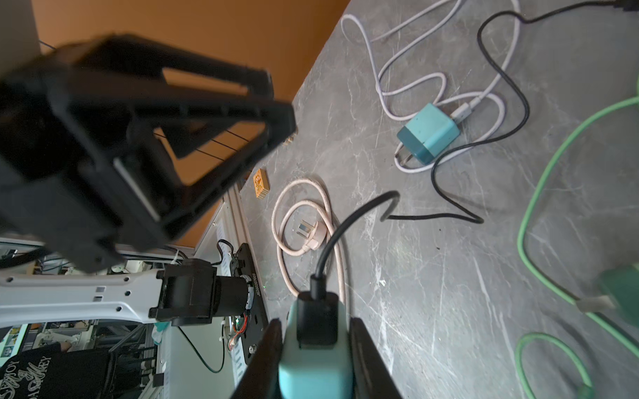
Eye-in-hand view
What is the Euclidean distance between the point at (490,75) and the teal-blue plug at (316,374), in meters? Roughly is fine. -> 0.28 m
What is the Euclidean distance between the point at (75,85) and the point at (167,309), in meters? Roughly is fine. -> 0.34 m
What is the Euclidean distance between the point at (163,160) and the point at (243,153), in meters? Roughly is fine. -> 0.03 m
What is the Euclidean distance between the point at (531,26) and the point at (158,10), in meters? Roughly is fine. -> 0.53 m
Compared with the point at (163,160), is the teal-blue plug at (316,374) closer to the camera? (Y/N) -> Y
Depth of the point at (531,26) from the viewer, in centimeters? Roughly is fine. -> 21 cm
